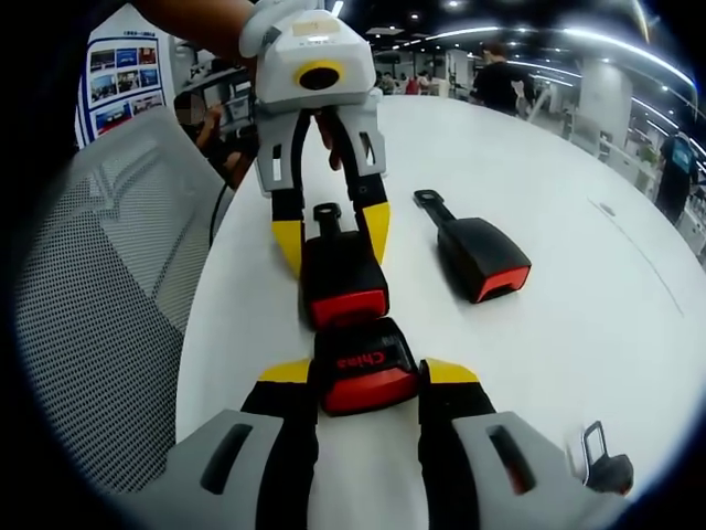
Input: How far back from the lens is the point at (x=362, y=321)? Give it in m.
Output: 0.128m.
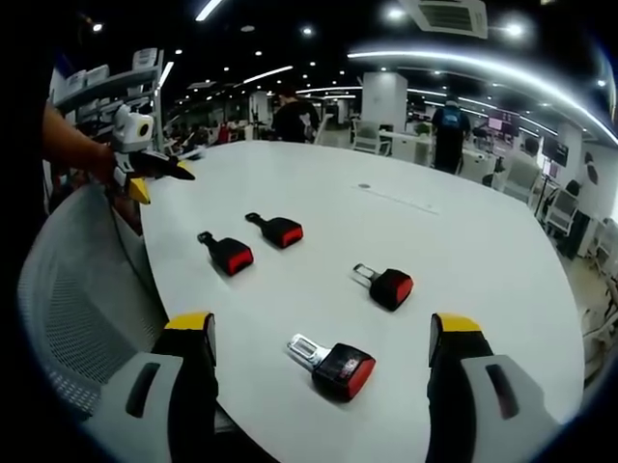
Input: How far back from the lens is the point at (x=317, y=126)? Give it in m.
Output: 1.578m.
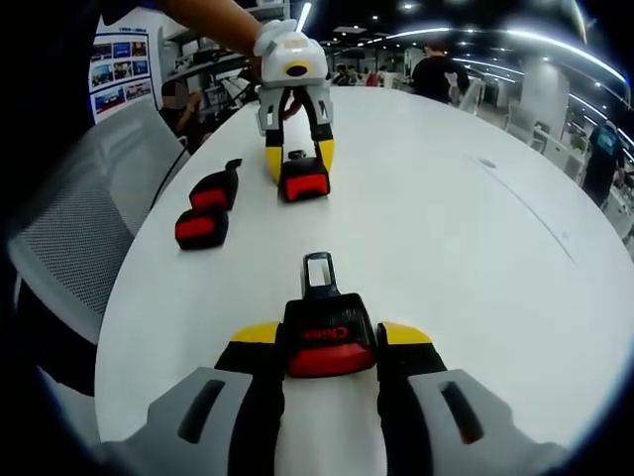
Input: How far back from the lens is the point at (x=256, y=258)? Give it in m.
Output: 0.176m.
